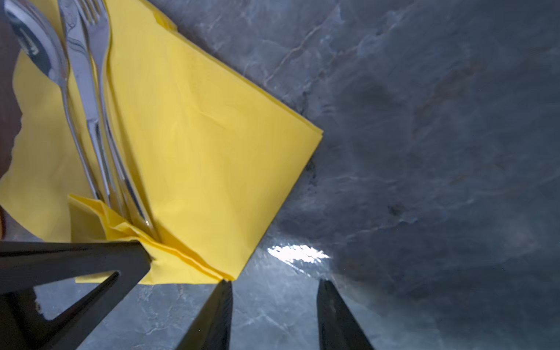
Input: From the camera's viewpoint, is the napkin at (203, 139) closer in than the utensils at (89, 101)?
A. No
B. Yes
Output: B
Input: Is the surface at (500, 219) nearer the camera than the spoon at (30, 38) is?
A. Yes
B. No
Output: A
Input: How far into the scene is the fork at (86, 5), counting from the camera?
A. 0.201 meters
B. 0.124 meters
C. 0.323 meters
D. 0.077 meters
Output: B
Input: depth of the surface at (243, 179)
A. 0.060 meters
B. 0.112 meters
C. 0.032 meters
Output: B
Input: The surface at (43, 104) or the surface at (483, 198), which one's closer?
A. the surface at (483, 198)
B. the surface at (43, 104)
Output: A
